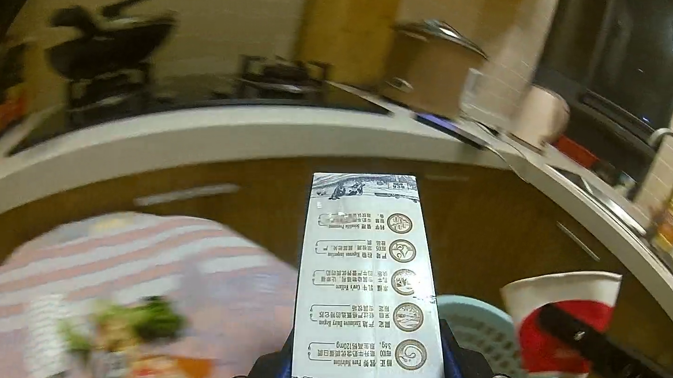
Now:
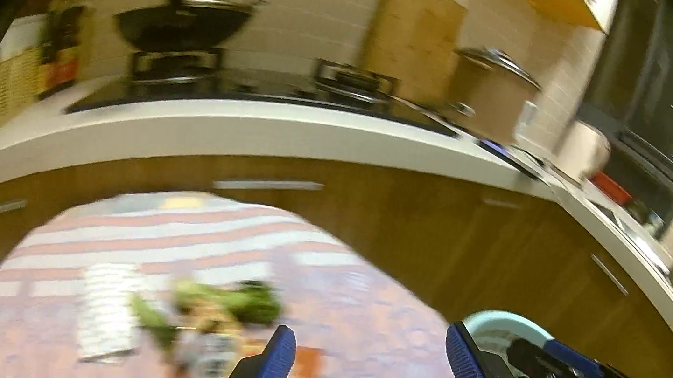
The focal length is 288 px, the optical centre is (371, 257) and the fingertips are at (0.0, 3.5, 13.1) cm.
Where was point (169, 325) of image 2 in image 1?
[90, 346]
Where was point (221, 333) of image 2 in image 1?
[120, 350]
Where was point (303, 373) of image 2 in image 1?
out of view
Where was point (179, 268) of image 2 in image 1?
[103, 291]
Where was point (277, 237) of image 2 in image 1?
[190, 247]
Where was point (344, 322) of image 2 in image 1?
[243, 329]
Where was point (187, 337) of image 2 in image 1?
[94, 357]
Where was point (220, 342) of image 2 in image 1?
[116, 360]
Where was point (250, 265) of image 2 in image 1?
[161, 280]
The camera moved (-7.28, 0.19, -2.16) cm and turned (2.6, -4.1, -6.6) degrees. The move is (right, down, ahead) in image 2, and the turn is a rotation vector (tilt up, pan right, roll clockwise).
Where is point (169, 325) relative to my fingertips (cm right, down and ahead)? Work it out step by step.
Match in image 1: (90, 346)
Lens distortion: too large to triangulate
Depth by eye: about 17.1 cm
Right of the camera: about -15.0 cm
Down from the camera: about 5.1 cm
From the fingertips = (right, down, depth) - fingertips = (-15.0, 5.1, 17.1) - (0.0, 3.5, 13.1) = (-15.0, 1.6, 4.0) cm
Would closing now pinch that exact spot? no
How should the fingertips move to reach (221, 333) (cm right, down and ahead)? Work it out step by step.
Match in image 1: (120, 350)
Lens distortion: too large to triangulate
Depth by eye: about 16.1 cm
Right of the camera: about -9.6 cm
Down from the camera: about 4.8 cm
From the fingertips = (right, down, depth) - fingertips = (-9.6, 4.8, 16.1) - (0.0, 3.5, 13.1) = (-9.6, 1.3, 3.0) cm
Would closing now pinch that exact spot? no
